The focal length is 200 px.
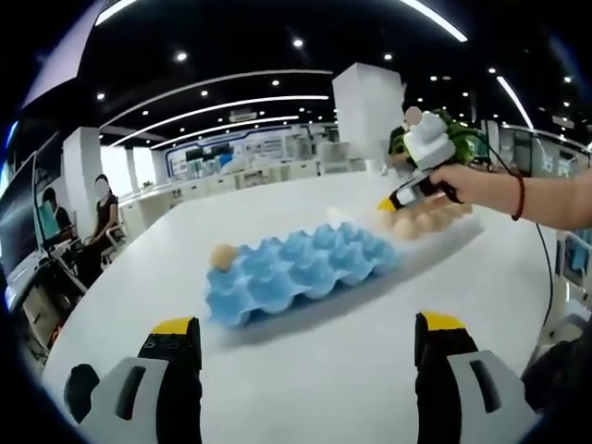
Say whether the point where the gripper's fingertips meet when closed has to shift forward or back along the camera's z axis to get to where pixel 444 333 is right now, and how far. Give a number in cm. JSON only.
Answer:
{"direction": "back", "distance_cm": 5.8}

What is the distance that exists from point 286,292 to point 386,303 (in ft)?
0.360

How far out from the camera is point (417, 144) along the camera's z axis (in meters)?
0.238

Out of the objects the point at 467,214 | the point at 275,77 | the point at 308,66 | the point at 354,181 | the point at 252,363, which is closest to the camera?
the point at 252,363

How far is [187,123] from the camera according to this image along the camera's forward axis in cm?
496.9

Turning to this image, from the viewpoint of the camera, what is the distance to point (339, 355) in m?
0.141

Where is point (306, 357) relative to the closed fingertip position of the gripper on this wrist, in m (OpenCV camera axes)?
(0.005, 0.064, 0.020)

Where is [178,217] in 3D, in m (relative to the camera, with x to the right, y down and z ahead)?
(-0.510, -0.034, 0.687)

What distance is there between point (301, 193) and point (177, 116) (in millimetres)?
5631

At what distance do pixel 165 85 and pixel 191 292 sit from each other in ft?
14.094

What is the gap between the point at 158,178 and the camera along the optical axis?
5.326 meters

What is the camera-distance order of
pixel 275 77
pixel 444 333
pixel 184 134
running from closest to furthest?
pixel 444 333 → pixel 275 77 → pixel 184 134

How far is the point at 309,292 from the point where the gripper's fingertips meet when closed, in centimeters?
6.8

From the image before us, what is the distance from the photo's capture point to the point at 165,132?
4923 mm

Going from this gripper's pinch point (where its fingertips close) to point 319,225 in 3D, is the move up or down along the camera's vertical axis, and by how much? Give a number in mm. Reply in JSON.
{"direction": "up", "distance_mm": 53}

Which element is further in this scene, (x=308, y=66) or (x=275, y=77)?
(x=275, y=77)

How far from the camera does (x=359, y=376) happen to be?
11.8 cm

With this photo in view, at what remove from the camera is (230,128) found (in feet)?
17.444

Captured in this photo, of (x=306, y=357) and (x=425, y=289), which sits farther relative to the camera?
(x=425, y=289)

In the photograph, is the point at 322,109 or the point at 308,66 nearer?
the point at 308,66

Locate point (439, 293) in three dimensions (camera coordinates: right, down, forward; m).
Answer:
(0.161, 0.080, 0.182)

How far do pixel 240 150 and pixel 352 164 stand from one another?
158.54 inches

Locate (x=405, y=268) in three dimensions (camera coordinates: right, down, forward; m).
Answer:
(0.141, 0.059, 0.242)

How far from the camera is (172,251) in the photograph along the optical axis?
1.265 ft

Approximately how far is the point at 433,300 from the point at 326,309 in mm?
126

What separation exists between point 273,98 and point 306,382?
590.0 cm

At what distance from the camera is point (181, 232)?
507 mm
